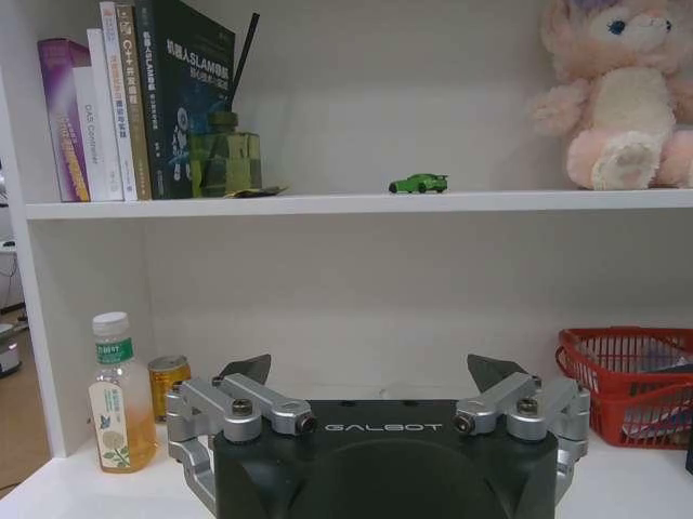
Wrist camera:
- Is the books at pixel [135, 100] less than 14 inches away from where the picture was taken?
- no
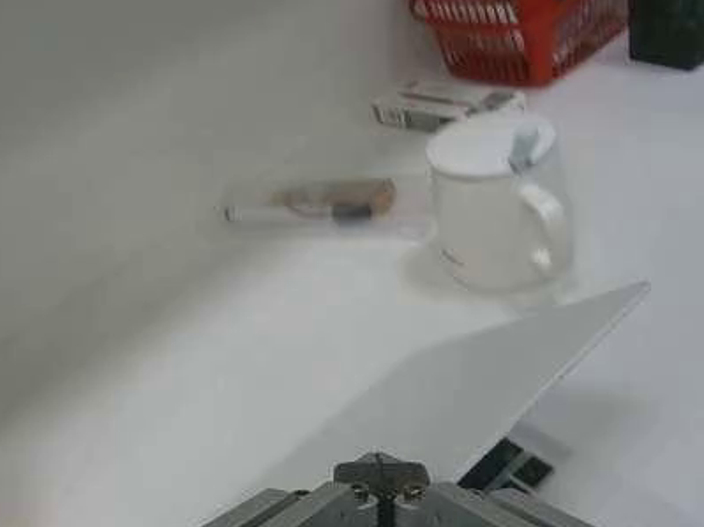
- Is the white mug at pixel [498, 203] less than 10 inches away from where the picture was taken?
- no
